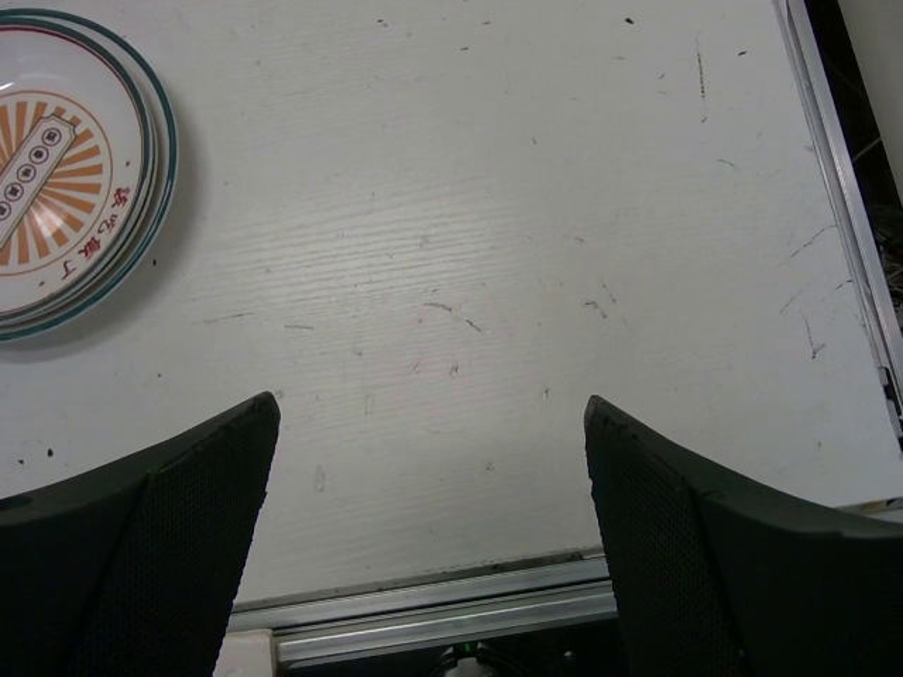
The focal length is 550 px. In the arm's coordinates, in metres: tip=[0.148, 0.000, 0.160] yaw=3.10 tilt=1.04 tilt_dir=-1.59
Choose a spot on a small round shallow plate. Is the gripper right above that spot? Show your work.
Small round shallow plate: pixel (76, 140)
Where the gripper would land: (451, 421)
Offset right in the image ≈ -0.221 m
Offset up in the image ≈ 0.160 m
Image right, in the arm's axes = (cos(yaw), sin(yaw)) = (cos(3.10), sin(3.10)) = (-0.999, 0.042)
Image up, in the arm's axes = (-sin(yaw), cos(yaw)) = (-0.042, -0.999)
Move = offset right * image right + offset up * image up = -0.221 * (-0.999, 0.042) + 0.160 * (-0.042, -0.999) = (0.214, -0.169) m
Target = tip + move = (0.148, 0.000) + (0.214, -0.169) = (0.362, -0.169) m
Length of the move = sqrt(0.214^2 + (-0.169)^2) = 0.273 m
Lined up (within 0.02 m)? 0.273 >= 0.02, so no
